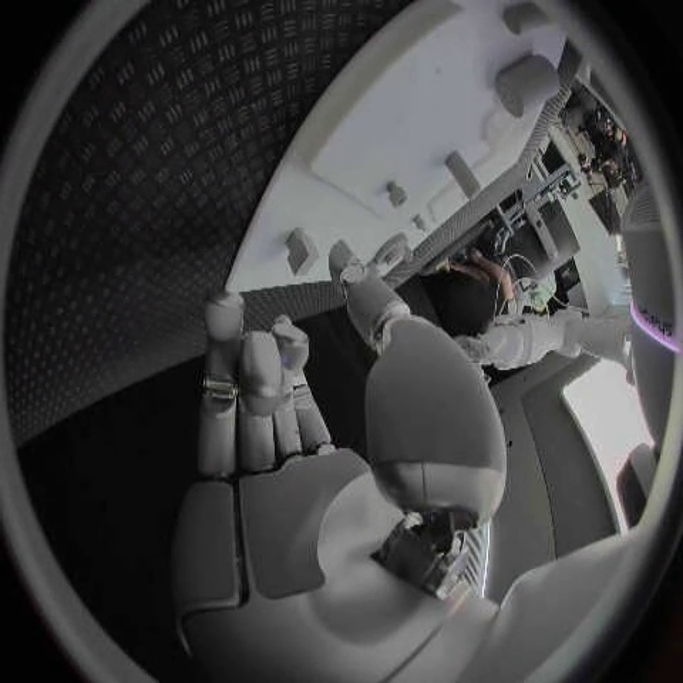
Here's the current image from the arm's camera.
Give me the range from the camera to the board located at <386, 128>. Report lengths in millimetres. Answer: It's 79 mm away.
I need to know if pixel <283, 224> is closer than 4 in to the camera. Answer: Nope.
